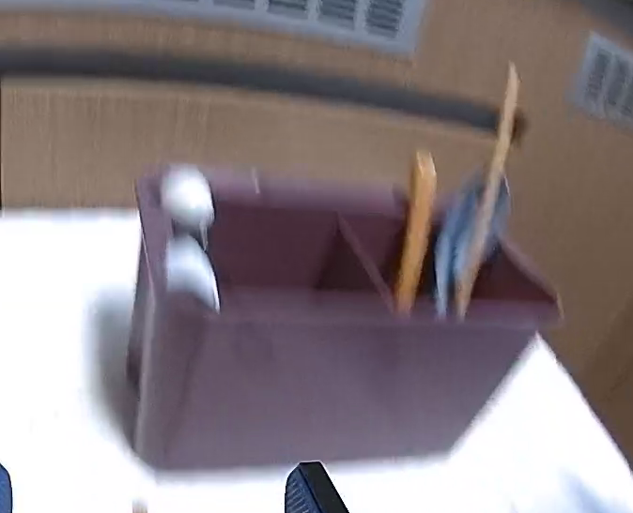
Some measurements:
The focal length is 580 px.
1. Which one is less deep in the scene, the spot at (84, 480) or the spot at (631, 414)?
the spot at (84, 480)
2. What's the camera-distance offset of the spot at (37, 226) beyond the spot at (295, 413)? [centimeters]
12.9cm
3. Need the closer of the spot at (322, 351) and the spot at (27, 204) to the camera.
the spot at (322, 351)
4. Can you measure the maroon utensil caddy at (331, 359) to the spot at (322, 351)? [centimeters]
0.7cm
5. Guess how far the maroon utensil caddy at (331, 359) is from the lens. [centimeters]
21.5cm
